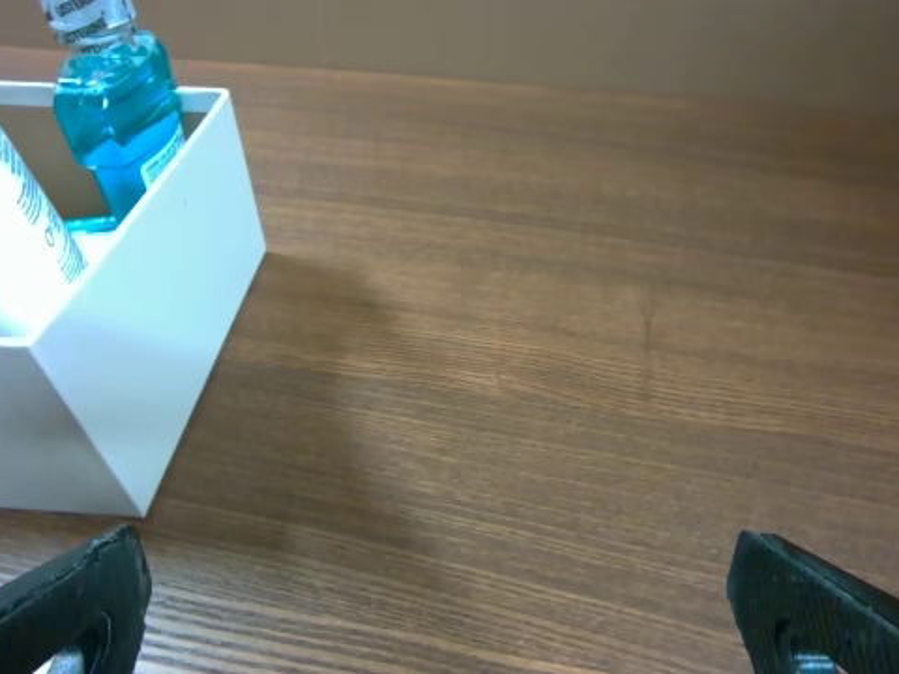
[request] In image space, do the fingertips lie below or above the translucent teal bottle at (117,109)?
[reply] below
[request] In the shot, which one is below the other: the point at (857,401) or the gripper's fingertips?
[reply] the gripper's fingertips
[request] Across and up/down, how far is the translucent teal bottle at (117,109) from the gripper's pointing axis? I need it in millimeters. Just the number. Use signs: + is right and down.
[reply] (-140, -53)
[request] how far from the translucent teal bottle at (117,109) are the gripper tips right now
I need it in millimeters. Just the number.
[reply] 242
